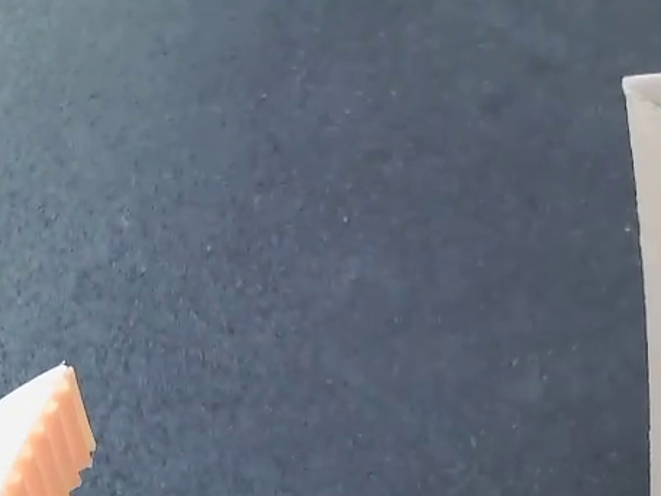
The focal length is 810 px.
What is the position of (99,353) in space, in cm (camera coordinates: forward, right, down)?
(32.2, -9.8, 4.4)

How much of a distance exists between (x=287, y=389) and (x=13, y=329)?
0.430 feet

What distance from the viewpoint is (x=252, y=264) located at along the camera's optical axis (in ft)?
1.087

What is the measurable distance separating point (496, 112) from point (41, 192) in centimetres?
21.8

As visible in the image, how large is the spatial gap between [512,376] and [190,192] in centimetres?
16.0

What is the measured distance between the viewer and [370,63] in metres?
0.370

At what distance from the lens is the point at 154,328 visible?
0.324 m

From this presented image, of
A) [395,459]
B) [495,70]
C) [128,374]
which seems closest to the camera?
[395,459]

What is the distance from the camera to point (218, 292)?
0.328 metres

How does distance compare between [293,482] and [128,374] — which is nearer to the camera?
[293,482]

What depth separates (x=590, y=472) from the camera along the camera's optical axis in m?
0.276

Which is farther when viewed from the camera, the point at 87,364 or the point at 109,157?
the point at 109,157

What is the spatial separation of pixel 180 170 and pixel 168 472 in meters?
0.136

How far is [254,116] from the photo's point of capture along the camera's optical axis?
1.195 feet

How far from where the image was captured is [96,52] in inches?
15.64

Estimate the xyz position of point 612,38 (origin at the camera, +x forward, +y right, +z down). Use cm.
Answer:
(36.2, 13.7, -10.4)

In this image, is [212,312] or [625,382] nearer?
[625,382]

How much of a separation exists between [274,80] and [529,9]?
0.432 feet

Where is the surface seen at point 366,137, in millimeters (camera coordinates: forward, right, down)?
(352, 15, -49)

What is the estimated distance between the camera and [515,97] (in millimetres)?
352

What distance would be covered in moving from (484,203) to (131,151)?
6.50 inches

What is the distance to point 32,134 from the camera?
37.9cm

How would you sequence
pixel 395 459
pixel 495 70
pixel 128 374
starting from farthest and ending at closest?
pixel 495 70, pixel 128 374, pixel 395 459
